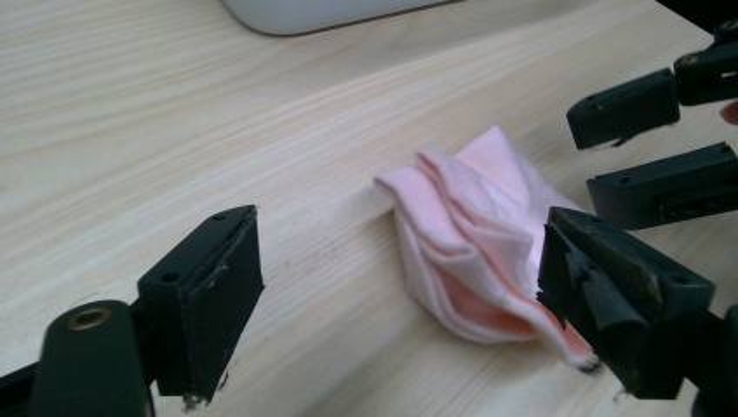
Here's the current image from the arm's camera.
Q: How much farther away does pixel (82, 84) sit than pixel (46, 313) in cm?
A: The range offset of pixel (82, 84) beyond pixel (46, 313) is 5.2 cm.
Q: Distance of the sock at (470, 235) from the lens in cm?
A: From where the picture was taken, the sock at (470, 235) is about 13.5 cm away.
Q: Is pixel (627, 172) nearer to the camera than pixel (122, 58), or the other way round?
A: In the comparison between pixel (122, 58) and pixel (627, 172), the closer to the camera is pixel (627, 172).
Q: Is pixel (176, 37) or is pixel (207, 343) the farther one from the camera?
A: Ranking pixel (176, 37) and pixel (207, 343) by depth, the farther comes out as pixel (176, 37).
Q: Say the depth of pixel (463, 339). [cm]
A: The camera depth at pixel (463, 339) is 14.4 cm.
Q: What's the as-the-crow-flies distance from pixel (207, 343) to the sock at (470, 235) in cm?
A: The distance from pixel (207, 343) to the sock at (470, 235) is 9.4 cm.
